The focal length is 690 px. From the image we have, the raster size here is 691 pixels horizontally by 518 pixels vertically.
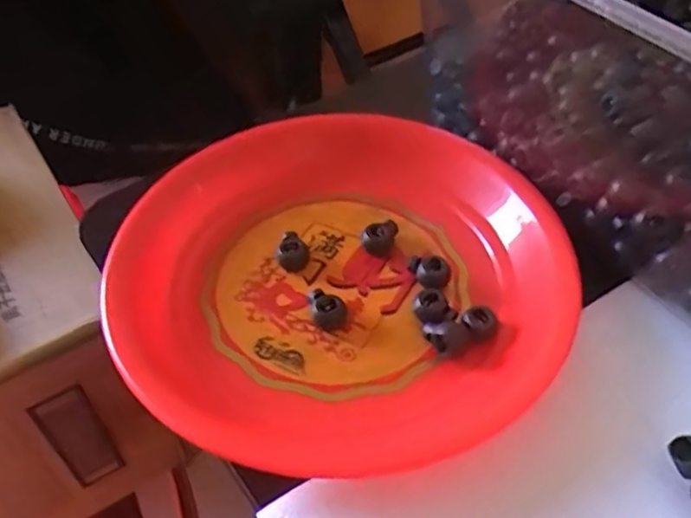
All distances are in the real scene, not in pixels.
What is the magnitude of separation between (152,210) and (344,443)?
175 millimetres

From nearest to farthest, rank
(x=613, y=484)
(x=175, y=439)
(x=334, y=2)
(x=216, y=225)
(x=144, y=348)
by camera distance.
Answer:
(x=613, y=484), (x=144, y=348), (x=216, y=225), (x=175, y=439), (x=334, y=2)

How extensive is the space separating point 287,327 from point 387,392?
6.1cm

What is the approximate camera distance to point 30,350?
17.34 inches

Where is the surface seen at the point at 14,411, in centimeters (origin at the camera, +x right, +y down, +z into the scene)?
(-21.5, 9.9, 44.8)

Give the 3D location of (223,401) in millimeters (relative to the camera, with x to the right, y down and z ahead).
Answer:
(-55, 64, 310)

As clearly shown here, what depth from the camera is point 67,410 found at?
483mm

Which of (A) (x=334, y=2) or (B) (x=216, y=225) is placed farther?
(A) (x=334, y=2)

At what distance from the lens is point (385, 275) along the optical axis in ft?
1.20

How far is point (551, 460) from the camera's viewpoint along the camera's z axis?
11.11 inches

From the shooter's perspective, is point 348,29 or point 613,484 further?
point 348,29

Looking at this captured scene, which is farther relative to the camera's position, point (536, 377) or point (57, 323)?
point (57, 323)

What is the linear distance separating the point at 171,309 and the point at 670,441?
0.24m

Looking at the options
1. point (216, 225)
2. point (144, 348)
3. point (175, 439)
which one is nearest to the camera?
point (144, 348)

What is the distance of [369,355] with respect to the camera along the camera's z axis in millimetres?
335

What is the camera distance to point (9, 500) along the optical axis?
19.94 inches

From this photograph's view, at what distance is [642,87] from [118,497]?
1.697 ft

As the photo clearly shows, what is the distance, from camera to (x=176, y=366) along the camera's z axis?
0.32m

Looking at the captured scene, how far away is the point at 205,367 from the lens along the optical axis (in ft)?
1.06

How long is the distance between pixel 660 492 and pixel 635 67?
236 millimetres

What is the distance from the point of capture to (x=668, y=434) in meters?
0.30

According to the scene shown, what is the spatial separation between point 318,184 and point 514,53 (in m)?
0.15

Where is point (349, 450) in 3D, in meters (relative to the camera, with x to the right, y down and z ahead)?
(0.002, 0.080, 0.288)
